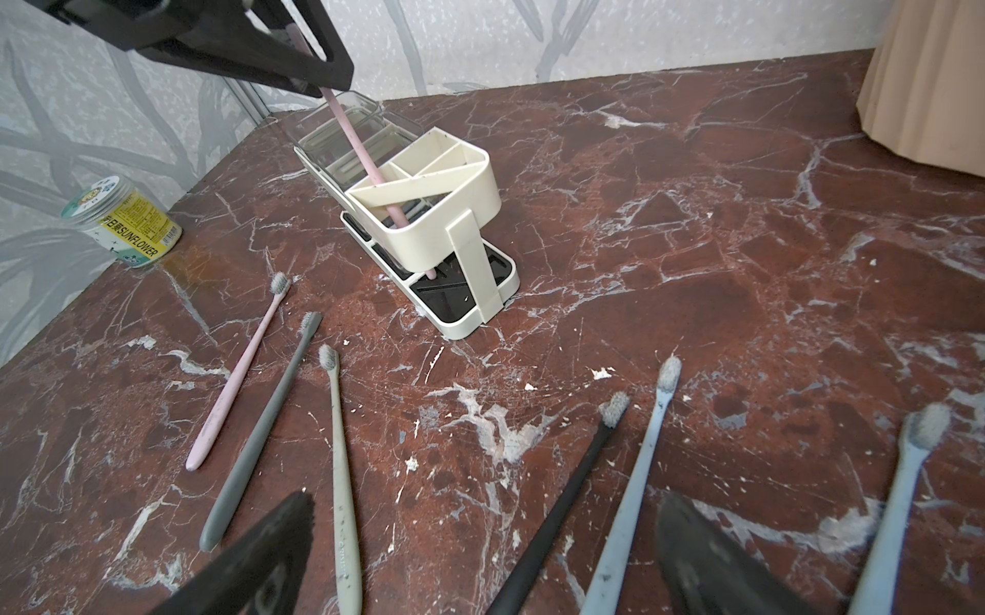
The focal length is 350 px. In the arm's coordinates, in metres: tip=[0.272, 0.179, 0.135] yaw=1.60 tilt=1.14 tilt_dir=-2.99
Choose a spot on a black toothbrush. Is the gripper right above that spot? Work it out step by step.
Black toothbrush: pixel (514, 590)
Where the gripper would land: (541, 551)
Error right in the image ≈ -0.015 m
Error up in the image ≈ -0.017 m
Image right, in the arm's axes = (cos(yaw), sin(yaw)) = (cos(1.60), sin(1.60)) = (-0.029, 1.000)
Image up, in the arm's axes = (-sin(yaw), cos(yaw)) = (-1.000, -0.029)
Move = error right × image right + error up × image up = -0.015 × (-0.029, 1.000) + (-0.017) × (-1.000, -0.029) = (0.017, -0.015) m
New position = tip + move = (0.272, 0.179) + (0.017, -0.015) = (0.289, 0.164) m
Length of the move = √(0.017² + (-0.015)²) = 0.023 m
Lined up (within 0.02 m)? 0.023 ≥ 0.02, so no
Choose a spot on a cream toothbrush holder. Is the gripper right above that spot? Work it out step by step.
Cream toothbrush holder: pixel (439, 178)
Where the gripper would land: (541, 551)
Error right in the image ≈ -0.033 m
Error up in the image ≈ 0.178 m
Image right, in the arm's axes = (cos(yaw), sin(yaw)) = (cos(1.60), sin(1.60)) = (-0.029, 1.000)
Image up, in the arm's axes = (-sin(yaw), cos(yaw)) = (-1.000, -0.029)
Move = error right × image right + error up × image up = -0.033 × (-0.029, 1.000) + 0.178 × (-1.000, -0.029) = (-0.177, -0.038) m
New position = tip + move = (0.272, 0.179) + (-0.177, -0.038) = (0.095, 0.141) m
Length of the move = √((-0.177)² + (-0.038)²) = 0.181 m
Lined up (within 0.02 m)? 0.181 ≥ 0.02, so no
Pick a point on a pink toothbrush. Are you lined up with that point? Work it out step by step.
Pink toothbrush: pixel (278, 285)
Where the gripper would land: (541, 551)
Error right in the image ≈ -0.253 m
Error up in the image ≈ 0.222 m
Image right, in the arm's axes = (cos(yaw), sin(yaw)) = (cos(1.60), sin(1.60)) = (-0.029, 1.000)
Image up, in the arm's axes = (-sin(yaw), cos(yaw)) = (-1.000, -0.029)
Move = error right × image right + error up × image up = -0.253 × (-0.029, 1.000) + 0.222 × (-1.000, -0.029) = (-0.215, -0.259) m
New position = tip + move = (0.272, 0.179) + (-0.215, -0.259) = (0.057, -0.080) m
Length of the move = √((-0.215)² + (-0.259)²) = 0.337 m
Lined up (within 0.02 m)? 0.337 ≥ 0.02, so no
